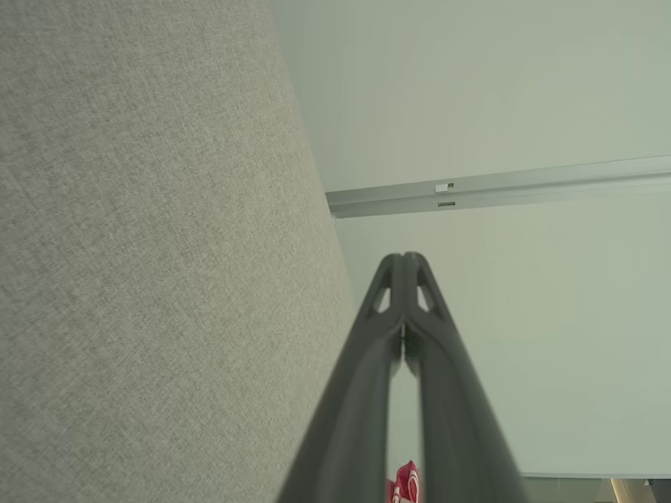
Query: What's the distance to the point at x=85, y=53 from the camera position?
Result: The point at x=85, y=53 sits about 171 mm away.
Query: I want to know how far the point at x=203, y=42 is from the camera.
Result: The point at x=203, y=42 sits about 246 mm away.
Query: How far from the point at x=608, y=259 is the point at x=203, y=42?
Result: Around 724 mm.
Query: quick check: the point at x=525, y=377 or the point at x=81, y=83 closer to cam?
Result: The point at x=81, y=83 is closer.
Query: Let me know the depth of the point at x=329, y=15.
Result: Roughly 569 mm.
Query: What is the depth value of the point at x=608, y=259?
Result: 629 mm from the camera.
